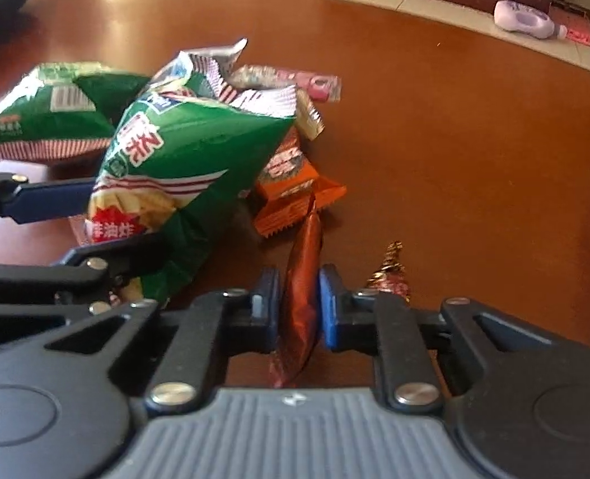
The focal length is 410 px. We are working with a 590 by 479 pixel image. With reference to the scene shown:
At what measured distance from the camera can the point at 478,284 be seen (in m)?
0.23

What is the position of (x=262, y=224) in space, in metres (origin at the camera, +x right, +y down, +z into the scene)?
(-0.018, -0.008, 0.237)

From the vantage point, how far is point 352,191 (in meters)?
0.27

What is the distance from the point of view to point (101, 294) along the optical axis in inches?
5.47

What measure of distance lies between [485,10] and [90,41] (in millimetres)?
1722

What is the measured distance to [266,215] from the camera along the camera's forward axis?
0.24 meters

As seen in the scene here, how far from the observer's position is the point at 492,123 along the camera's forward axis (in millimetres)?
315

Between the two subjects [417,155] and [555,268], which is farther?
[417,155]

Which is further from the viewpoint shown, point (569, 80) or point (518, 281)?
point (569, 80)

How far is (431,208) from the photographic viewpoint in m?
0.26

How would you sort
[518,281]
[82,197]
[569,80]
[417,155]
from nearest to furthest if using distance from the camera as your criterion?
[82,197] < [518,281] < [417,155] < [569,80]

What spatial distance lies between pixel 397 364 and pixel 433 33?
44.5cm

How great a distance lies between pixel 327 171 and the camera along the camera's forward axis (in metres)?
0.28

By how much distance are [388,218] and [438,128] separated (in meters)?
0.11

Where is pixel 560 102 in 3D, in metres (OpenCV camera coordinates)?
(0.261, -0.124, 0.335)

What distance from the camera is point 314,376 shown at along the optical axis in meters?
0.20

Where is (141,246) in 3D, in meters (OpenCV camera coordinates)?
(-0.067, 0.004, 0.176)

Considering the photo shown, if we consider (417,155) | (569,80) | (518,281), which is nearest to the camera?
(518,281)

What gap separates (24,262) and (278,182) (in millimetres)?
180

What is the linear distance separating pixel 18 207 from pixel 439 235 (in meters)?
0.24

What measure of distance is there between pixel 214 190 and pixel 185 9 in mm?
404

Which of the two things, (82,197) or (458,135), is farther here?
(458,135)

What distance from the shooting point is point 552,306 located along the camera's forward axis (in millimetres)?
216
